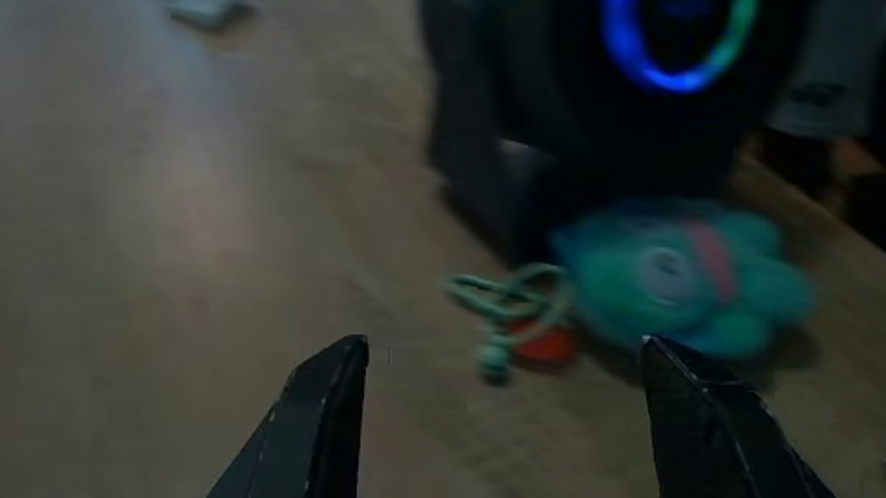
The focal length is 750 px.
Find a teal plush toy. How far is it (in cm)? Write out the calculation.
Pixel: (693, 274)
Opposite edges: (573, 280), (807, 280)
Apparent size = 807 - 573 = 234 px
Real size ≈ 9.2 cm
Distance from the camera = focal length · real size / apparent size = 750 · 9.2 / 234 = 29.5 cm
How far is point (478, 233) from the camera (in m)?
0.343
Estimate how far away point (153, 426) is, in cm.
25.9
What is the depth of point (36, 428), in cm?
25.6
